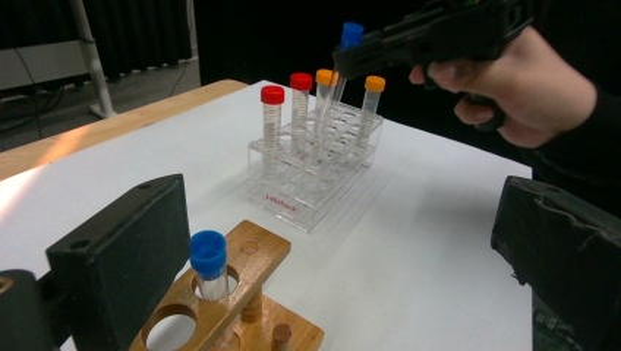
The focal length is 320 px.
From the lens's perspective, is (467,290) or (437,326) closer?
(437,326)

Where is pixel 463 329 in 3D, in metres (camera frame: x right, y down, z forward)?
(0.120, 0.121, 0.248)

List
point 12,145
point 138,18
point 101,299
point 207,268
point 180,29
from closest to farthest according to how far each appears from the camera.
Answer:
point 101,299
point 207,268
point 12,145
point 138,18
point 180,29

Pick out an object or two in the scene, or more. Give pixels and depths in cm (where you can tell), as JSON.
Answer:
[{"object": "clear plastic tube rack", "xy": [315, 171]}, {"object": "wooden tube stand", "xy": [239, 307], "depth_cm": 15.8}]

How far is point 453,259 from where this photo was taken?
1.006 feet

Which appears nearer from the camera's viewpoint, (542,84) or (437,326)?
(542,84)

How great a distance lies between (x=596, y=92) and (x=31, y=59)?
185.8cm

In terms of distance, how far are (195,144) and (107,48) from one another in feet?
6.79

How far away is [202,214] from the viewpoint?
0.32 meters

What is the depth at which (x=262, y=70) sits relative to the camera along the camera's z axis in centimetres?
129.0

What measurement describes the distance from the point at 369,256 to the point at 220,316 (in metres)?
0.18

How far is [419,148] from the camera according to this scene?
482 millimetres

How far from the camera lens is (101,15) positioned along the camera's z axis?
1898 millimetres

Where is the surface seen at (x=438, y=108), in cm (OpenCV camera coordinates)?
(33.8, -17.7, 83.7)

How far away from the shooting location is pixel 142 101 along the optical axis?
1917 mm

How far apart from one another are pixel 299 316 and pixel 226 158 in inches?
9.45

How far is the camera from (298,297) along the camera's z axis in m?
0.26

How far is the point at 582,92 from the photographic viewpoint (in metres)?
0.23
